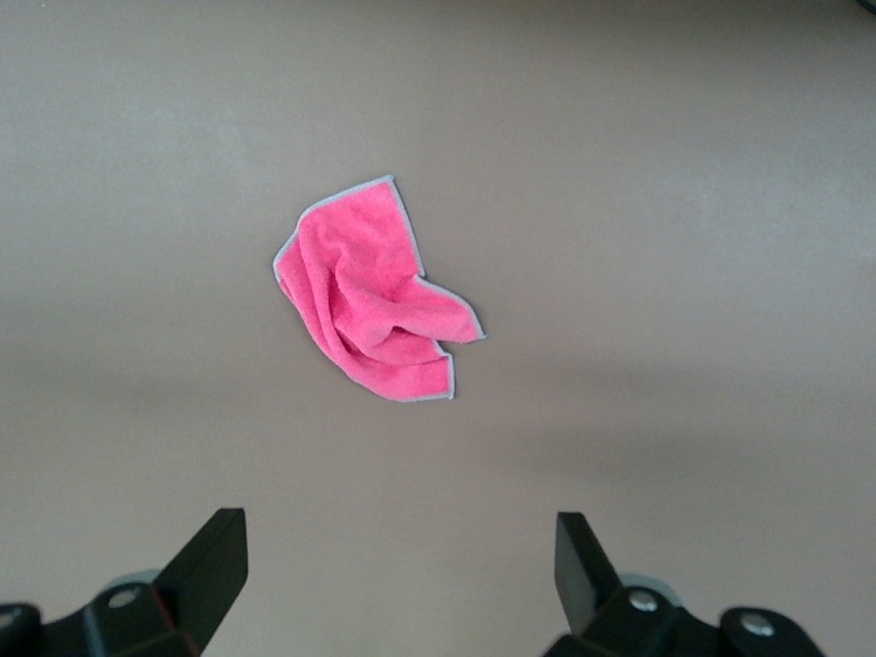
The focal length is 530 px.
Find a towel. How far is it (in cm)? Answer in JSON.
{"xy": [348, 267], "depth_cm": 53.7}
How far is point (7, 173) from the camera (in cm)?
53.4
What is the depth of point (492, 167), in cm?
53.4
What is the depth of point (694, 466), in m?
0.586
